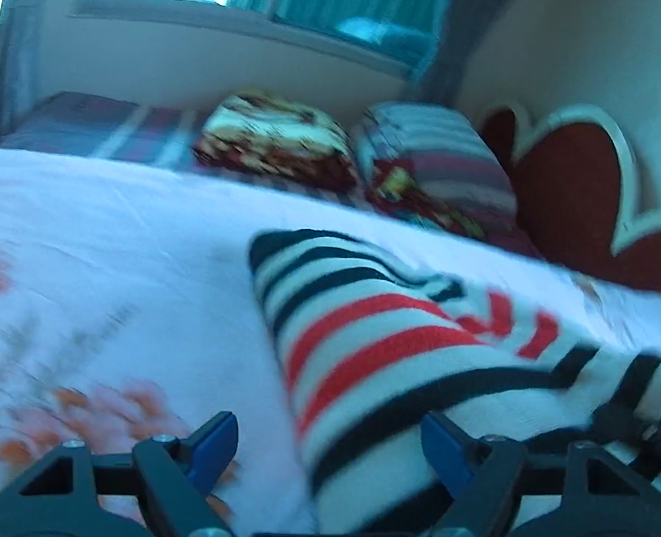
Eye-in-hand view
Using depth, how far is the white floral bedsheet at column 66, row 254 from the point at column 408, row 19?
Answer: roughly 206.5 cm
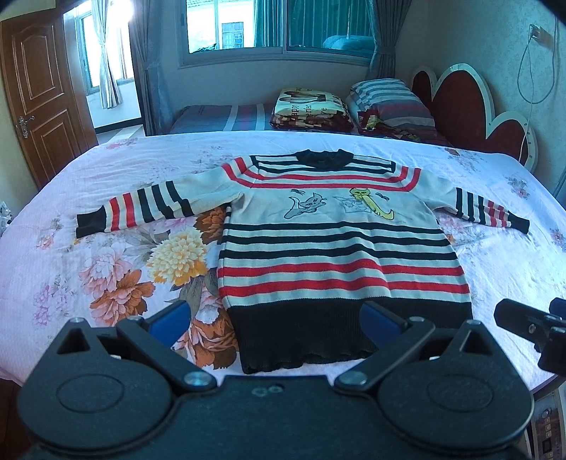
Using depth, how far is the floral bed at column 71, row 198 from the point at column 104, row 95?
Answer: roughly 362.9 cm
